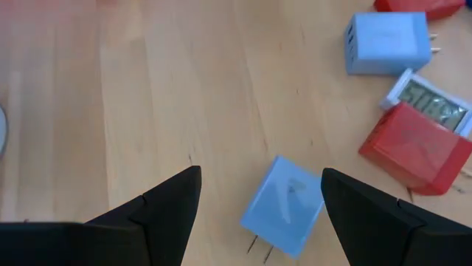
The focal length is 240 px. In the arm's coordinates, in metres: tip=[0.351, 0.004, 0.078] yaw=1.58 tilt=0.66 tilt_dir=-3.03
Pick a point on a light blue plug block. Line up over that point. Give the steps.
Light blue plug block: at (285, 206)
Where the gripper would land: (260, 189)
Gap right in the picture ≈ 0.017 m
Gap up in the picture ≈ -0.012 m
Picture right, in the arm's axes = (cos(yaw), sin(yaw)) = (cos(1.58), sin(1.58)) = (-0.009, 1.000)
Picture up, in the arm's axes = (-sin(yaw), cos(yaw)) = (-1.000, -0.009)
Move = gap right · picture right + gap up · picture up = 0.017 · (-0.009, 1.000) + (-0.012) · (-1.000, -0.009) = (0.012, 0.017) m
New position = tip + move = (0.351, 0.004) + (0.012, 0.017) = (0.363, 0.021) m
Distance to move = √(0.012² + 0.017²) = 0.021 m
Lined up before moving (within 0.02 m)? 0.021 ≥ 0.02, so no
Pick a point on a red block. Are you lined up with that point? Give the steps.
Red block: at (418, 151)
Where the gripper would land: (260, 189)
Gap right in the picture ≈ 0.111 m
Gap up in the picture ≈ 0.024 m
Picture right, in the arm's axes = (cos(yaw), sin(yaw)) = (cos(1.58), sin(1.58)) = (-0.009, 1.000)
Picture up, in the arm's axes = (-sin(yaw), cos(yaw)) = (-1.000, -0.009)
Move = gap right · picture right + gap up · picture up = 0.111 · (-0.009, 1.000) + 0.024 · (-1.000, -0.009) = (-0.025, 0.111) m
New position = tip + move = (0.351, 0.004) + (-0.025, 0.111) = (0.326, 0.115) m
Distance to move = √((-0.025)² + 0.111²) = 0.114 m
Lined up (within 0.02 m)? 0.114 ≥ 0.02, so no
